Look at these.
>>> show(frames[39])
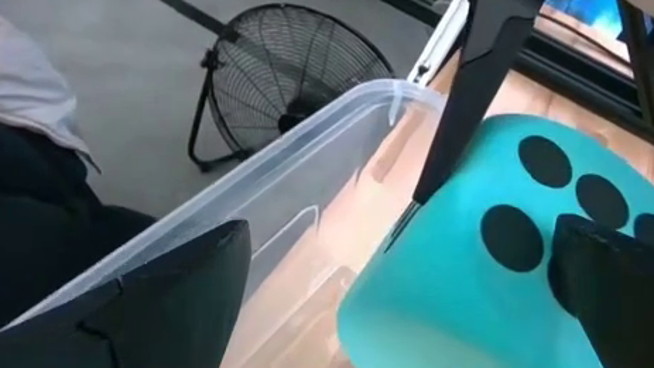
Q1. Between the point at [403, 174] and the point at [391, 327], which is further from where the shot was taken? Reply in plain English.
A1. The point at [403, 174] is further away.

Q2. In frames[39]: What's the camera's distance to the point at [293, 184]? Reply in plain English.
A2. Maybe 0.193 m.

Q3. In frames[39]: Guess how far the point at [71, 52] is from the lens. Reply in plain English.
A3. Roughly 1.533 m.

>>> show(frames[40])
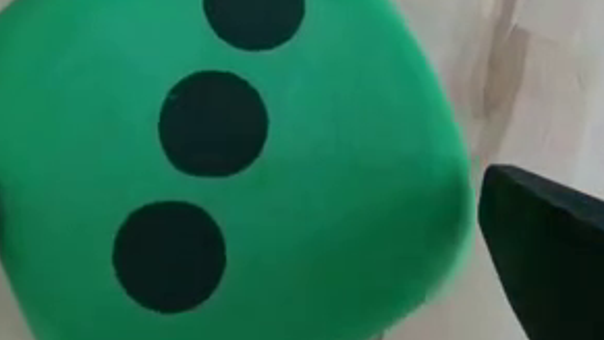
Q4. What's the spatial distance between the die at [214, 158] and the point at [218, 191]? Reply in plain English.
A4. Looks like 0.005 m.

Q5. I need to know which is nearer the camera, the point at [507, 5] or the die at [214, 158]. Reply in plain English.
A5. Looks like the die at [214, 158].

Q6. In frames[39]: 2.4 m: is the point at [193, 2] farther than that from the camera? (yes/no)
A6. no

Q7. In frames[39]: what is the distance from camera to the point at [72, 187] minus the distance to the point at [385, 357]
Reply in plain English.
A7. The gap is 0.552 m.

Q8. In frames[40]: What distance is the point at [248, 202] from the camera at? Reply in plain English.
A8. The camera is 0.106 m from the point at [248, 202].

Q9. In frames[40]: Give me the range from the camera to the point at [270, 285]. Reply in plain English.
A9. It's 0.106 m away.

